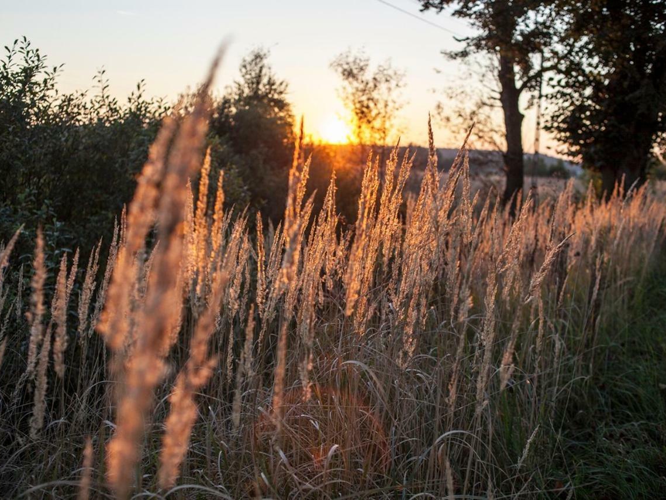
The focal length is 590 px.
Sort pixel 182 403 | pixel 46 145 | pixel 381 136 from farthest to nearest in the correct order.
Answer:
pixel 381 136 > pixel 46 145 > pixel 182 403

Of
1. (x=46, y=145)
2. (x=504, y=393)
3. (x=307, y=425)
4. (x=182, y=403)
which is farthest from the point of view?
(x=46, y=145)

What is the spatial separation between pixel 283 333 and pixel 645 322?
16.4 ft

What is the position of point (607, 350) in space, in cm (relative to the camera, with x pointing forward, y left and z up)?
(456, -211, -77)

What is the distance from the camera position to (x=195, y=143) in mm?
745

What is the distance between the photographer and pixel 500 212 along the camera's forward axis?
549 cm

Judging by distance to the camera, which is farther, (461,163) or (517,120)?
(517,120)

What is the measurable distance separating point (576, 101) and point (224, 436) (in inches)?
545

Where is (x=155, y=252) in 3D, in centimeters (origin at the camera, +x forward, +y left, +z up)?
(219, 66, -1)

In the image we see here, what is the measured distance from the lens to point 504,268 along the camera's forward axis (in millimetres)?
2786

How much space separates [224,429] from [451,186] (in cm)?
133

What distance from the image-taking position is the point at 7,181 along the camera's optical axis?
448 cm

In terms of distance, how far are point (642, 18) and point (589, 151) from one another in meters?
2.99

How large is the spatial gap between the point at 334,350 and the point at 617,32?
1241cm

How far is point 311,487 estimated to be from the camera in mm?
1856

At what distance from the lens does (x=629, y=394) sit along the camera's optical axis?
13.1 ft

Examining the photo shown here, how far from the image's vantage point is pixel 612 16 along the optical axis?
12572 millimetres

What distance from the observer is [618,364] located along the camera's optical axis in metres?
4.54

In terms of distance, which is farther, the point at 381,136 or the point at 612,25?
the point at 381,136

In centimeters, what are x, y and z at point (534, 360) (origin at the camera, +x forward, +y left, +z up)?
(381, -129, -71)

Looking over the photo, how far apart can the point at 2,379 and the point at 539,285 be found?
272 cm

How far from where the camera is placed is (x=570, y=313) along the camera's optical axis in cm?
488

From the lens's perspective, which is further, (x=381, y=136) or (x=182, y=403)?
(x=381, y=136)
